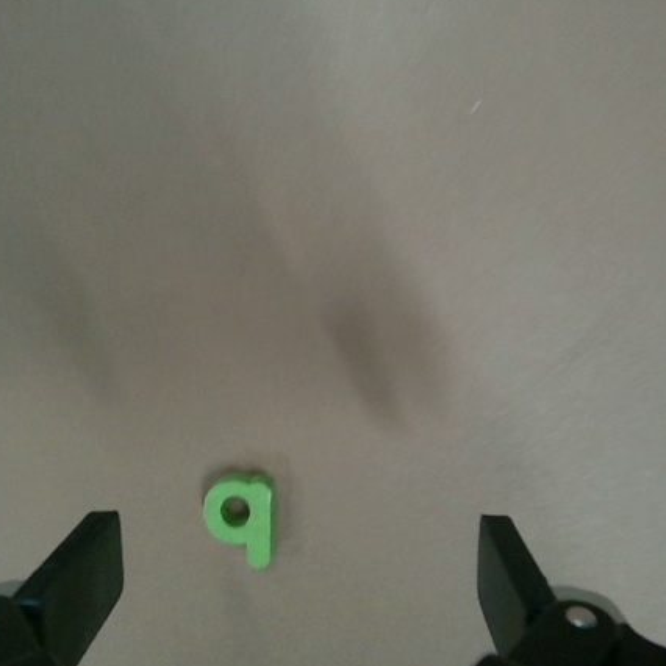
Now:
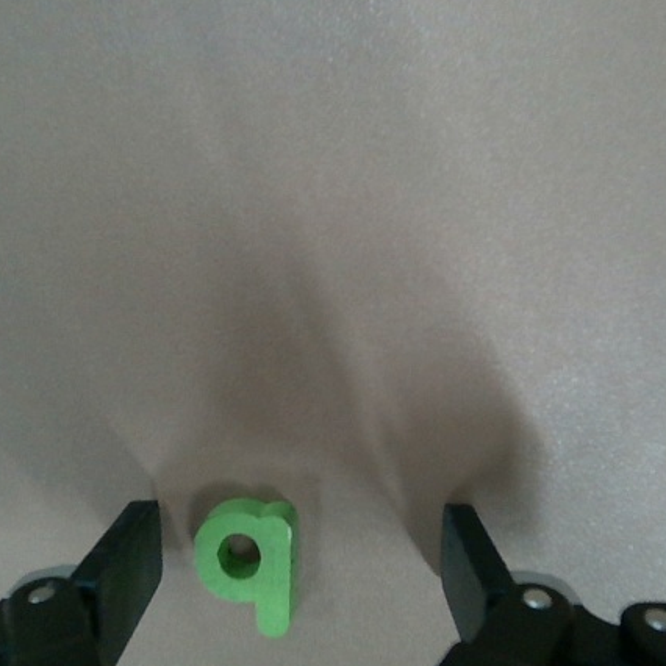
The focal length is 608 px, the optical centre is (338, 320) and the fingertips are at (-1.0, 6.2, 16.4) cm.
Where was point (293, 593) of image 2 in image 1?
[273, 536]
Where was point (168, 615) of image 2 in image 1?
[185, 555]
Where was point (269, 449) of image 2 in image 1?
[255, 437]
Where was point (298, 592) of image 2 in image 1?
[277, 535]
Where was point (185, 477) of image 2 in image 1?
[197, 458]
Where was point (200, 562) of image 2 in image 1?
[208, 516]
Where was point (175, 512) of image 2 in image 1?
[190, 483]
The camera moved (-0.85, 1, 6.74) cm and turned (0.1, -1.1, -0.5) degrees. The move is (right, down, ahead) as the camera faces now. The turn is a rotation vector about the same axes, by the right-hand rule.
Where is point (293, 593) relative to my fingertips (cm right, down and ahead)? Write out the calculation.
Match in image 1: (273, 536)
Lens distortion: small
Corrected for the turn = (273, 536) rotated by (-0.1, 1.1, 0.5) degrees = (283, 536)
Shift in y = 536 - 593 = -57 px
Pixels from centre = 536 - 320 = 216 px
Depth = (focal length * move down - pixels from centre * move ahead) / shift = (608 * 1 - 216 * 6.74) / (-57) = (608 - 1455.84) / (-57) = -847.84 / (-57) = 14.9 cm
Right of the camera = (x - centre x) * depth / focal length = (293 - 338) * 14.9 / 608 = -1.1 cm
Down from the camera = (y - centre y) * depth / focal length = (593 - 320) * 14.9 / 608 = 6.7 cm
From the fingertips = (right, down, depth) - fingertips = (-1.1, 6.7, 14.9) - (-1.0, 6.2, 16.4) = (-0.1, 0.5, -1.5) cm
Would closing now pinch that exact spot? yes
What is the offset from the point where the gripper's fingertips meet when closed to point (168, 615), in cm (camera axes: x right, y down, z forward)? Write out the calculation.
Match in image 1: (185, 555)
Lens distortion: small
Corrected for the turn = (185, 555) rotated by (-0.1, 1.1, 0.5) degrees = (195, 554)
Shift in y = 554 - 615 = -61 px
Pixels from centre = 554 - 320 = 234 px
Depth = (focal length * move down - pixels from centre * move ahead) / shift = (608 * 1 - 234 * 6.74) / (-61) = (608 - 1577.16) / (-61) = -969.16 / (-61) = 15.9 cm
Right of the camera = (x - centre x) * depth / focal length = (168 - 338) * 15.9 / 608 = -4.4 cm
Down from the camera = (y - centre y) * depth / focal length = (615 - 320) * 15.9 / 608 = 7.7 cm
From the fingertips = (right, down, depth) - fingertips = (-4.4, 7.7, 15.9) - (-1.0, 6.2, 16.4) = (-3.4, 1.5, -0.5) cm
Would closing now pinch that exact spot? maybe
